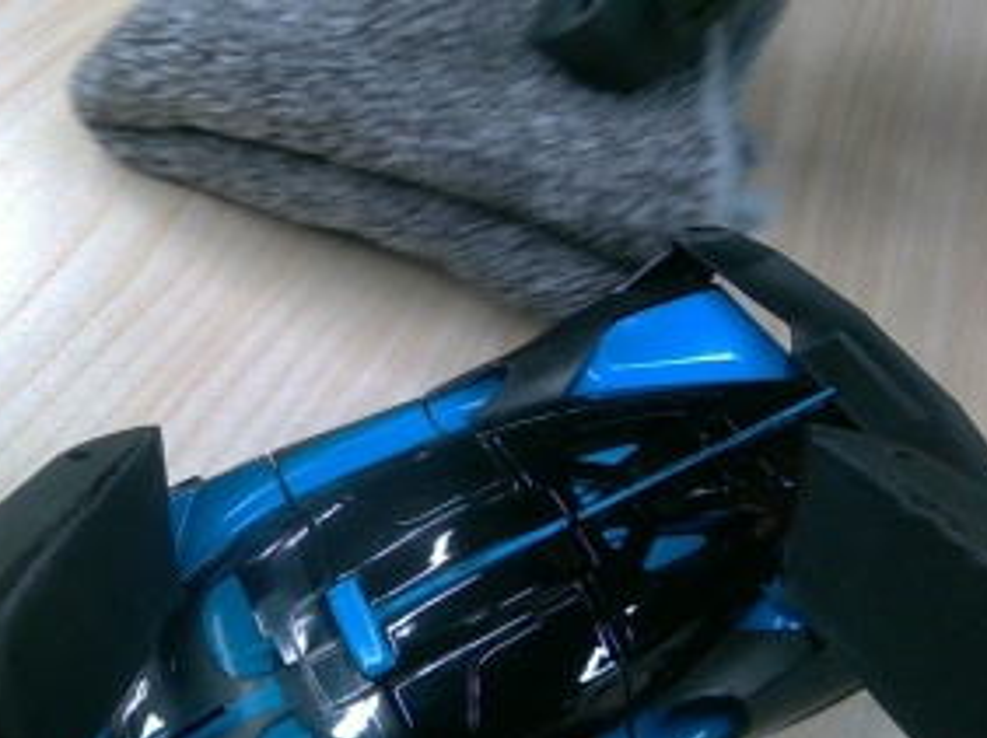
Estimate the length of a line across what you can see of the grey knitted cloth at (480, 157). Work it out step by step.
True size ≈ 12.8 cm
Edges: (120, 157), (743, 157)
Apparent size = 743 − 120 = 623 px
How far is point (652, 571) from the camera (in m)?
0.094
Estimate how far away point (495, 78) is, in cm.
13.4
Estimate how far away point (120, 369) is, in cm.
14.4
